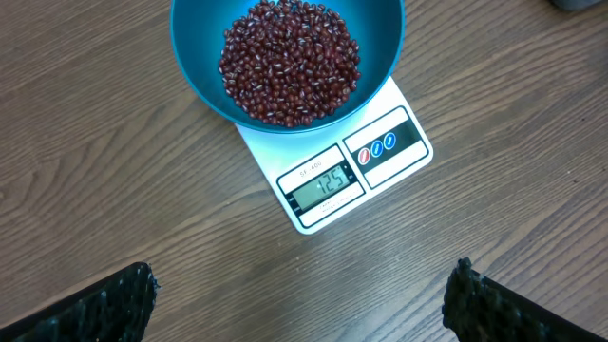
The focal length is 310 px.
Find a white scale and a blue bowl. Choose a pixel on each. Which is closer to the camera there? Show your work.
White scale: pixel (332, 165), depth: about 29.2 cm
Blue bowl: pixel (201, 17), depth: about 24.7 cm
Comparison: 24.7 < 29.2
Closer to the camera: blue bowl
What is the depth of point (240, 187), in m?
0.310
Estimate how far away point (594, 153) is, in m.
0.312
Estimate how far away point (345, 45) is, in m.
0.275
